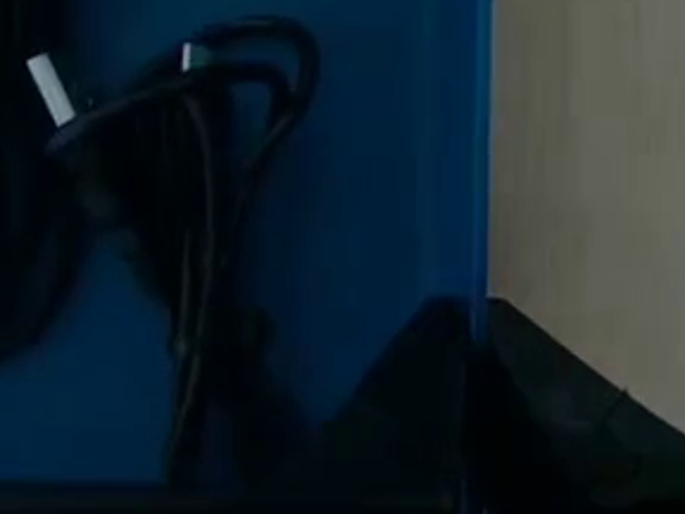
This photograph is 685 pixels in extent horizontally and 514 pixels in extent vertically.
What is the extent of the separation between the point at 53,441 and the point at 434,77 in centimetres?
10.8

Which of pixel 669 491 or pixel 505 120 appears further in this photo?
pixel 505 120

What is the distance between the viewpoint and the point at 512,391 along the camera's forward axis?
0.077 meters

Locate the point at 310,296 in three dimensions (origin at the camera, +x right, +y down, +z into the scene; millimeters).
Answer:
(-6, 8, 159)

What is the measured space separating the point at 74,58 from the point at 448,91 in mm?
76

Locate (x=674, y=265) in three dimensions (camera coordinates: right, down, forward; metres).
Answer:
(0.068, 0.002, 0.154)

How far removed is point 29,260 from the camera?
15.9 cm

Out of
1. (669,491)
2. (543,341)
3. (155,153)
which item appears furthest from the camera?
(155,153)

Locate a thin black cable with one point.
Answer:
(205, 165)

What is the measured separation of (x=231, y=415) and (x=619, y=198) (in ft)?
0.293

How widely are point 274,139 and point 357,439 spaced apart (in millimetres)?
97

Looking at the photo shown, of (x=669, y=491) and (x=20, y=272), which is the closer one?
(x=669, y=491)

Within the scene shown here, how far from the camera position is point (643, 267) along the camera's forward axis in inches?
6.09

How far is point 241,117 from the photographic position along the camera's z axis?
156 millimetres

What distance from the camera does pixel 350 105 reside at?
0.515 ft

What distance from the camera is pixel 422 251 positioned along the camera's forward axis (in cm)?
15.6

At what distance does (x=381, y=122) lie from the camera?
0.156 metres

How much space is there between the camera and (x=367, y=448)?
65 mm
